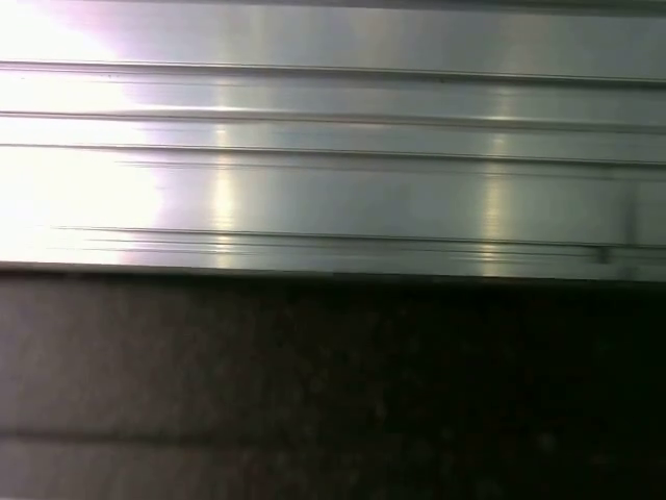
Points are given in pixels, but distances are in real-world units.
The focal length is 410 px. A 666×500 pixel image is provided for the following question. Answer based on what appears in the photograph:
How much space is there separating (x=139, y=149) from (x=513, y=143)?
18.4 centimetres

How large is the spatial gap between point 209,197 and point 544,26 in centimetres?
18.3

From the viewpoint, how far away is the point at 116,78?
203 millimetres

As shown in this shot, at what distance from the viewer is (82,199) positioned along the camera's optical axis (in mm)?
207

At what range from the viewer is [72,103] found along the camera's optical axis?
0.204m

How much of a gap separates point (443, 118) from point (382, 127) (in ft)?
0.098

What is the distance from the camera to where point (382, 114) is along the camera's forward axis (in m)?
0.200

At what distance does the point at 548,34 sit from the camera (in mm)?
197

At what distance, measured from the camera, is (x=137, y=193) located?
0.206 m

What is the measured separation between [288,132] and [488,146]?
3.83 inches

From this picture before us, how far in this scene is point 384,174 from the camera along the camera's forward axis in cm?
20.3

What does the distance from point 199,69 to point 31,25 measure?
8.7 centimetres

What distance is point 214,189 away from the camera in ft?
0.673

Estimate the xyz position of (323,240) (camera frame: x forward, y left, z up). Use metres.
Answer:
(0.202, 0.004, 0.008)

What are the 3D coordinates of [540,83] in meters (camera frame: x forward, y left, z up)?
(0.198, -0.101, 0.083)

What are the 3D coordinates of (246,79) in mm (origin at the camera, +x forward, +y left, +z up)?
(201, 42, 86)

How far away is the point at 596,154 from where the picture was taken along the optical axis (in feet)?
0.646

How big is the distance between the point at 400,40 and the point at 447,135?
0.170 feet
